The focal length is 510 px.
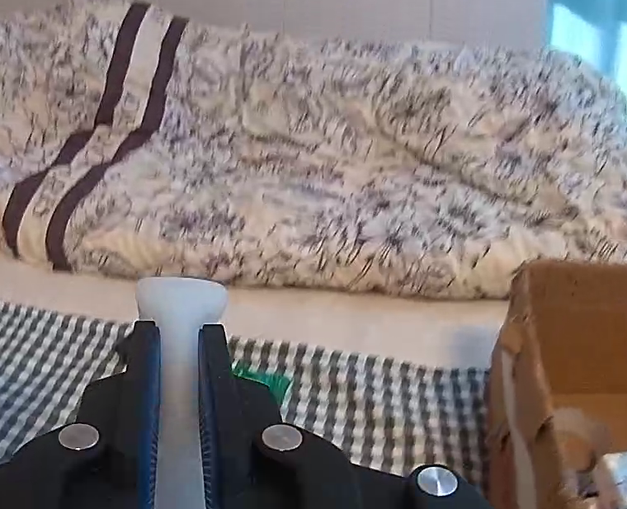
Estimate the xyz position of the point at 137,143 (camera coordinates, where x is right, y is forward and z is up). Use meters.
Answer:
(-0.308, 0.848, 0.196)

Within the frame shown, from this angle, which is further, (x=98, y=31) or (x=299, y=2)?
(x=299, y=2)

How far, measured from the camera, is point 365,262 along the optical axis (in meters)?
0.63

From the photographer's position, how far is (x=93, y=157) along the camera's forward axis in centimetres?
80.7

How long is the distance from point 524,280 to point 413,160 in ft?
1.42

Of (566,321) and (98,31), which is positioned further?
(98,31)

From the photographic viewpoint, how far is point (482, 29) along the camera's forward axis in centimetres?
121.4

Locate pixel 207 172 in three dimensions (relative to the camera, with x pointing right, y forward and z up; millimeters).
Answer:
(-173, 820, 136)

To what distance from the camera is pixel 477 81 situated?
83.4cm

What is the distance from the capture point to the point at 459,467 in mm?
413

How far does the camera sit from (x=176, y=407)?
0.11 meters

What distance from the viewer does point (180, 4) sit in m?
1.24

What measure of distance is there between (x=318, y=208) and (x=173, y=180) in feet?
0.82

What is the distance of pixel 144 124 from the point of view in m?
0.88

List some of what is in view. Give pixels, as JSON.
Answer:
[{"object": "single cardboard box", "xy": [624, 445]}]

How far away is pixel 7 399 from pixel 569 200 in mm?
724

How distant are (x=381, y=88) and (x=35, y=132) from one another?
659mm

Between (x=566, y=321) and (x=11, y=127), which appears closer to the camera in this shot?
(x=566, y=321)
